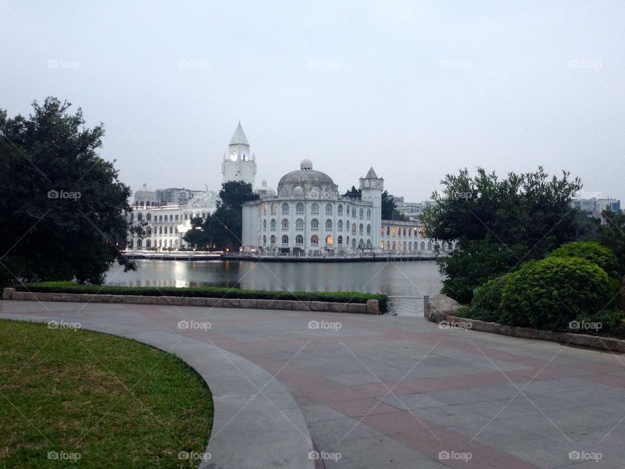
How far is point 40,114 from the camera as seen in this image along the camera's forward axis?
24.7 m

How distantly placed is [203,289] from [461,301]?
8.45 meters

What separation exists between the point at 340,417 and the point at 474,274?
13113 millimetres

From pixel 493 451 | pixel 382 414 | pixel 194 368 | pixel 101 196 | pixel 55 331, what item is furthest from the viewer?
pixel 101 196

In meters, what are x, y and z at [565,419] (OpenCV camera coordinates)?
(2.72, 1.99, 5.92)

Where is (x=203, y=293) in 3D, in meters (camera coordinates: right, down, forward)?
(-3.50, 1.91, 17.65)

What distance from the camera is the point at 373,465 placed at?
4.64 meters

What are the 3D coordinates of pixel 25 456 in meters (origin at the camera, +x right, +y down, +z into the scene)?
(-2.32, 1.80, 4.44)

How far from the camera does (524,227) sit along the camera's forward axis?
20302 mm

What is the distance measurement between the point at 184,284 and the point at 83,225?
2081 cm

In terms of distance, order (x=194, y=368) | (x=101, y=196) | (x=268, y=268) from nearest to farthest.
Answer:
(x=194, y=368) < (x=101, y=196) < (x=268, y=268)

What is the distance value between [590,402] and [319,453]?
372 cm

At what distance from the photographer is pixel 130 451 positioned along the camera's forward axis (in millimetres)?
4585

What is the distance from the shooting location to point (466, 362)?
8.98 m

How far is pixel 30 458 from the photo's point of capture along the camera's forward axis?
14.4ft

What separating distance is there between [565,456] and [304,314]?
11062 millimetres

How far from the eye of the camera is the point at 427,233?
23.0 meters

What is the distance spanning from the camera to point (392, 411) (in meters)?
6.09

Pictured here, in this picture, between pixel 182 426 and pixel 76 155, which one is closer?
pixel 182 426

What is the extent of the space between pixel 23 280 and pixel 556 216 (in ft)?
67.7

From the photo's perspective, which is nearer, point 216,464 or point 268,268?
point 216,464

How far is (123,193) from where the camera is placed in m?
27.4

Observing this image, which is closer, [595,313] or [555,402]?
[555,402]
